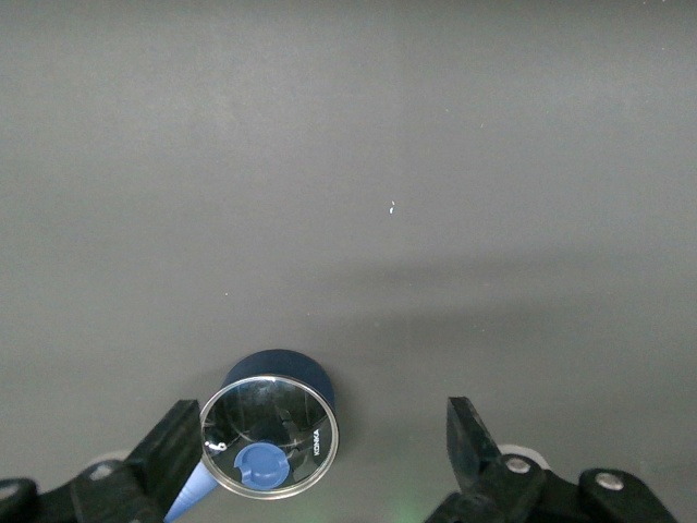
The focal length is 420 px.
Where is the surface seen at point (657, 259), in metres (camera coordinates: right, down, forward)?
(0.415, -0.008, 0.568)

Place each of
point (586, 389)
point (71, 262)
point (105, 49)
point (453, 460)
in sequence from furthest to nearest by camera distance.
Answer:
point (586, 389) → point (71, 262) → point (105, 49) → point (453, 460)

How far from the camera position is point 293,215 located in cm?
53.0

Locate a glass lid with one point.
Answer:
(270, 433)

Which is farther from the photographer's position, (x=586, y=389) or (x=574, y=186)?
(x=586, y=389)

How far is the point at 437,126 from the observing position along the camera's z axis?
0.513 metres

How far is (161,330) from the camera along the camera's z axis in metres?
0.557

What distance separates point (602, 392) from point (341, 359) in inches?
15.23

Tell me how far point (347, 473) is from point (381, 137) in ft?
1.566

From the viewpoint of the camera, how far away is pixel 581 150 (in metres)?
0.528

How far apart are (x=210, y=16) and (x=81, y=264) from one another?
34.0 centimetres

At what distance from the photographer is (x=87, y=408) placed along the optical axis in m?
0.578

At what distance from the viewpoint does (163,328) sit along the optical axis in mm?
556

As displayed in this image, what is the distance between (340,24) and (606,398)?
62.4 cm

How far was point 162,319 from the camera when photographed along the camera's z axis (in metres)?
0.553

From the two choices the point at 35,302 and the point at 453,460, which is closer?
the point at 453,460

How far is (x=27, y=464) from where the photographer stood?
0.593 metres

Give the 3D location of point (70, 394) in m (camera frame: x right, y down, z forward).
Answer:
(-0.385, 0.176, 0.572)
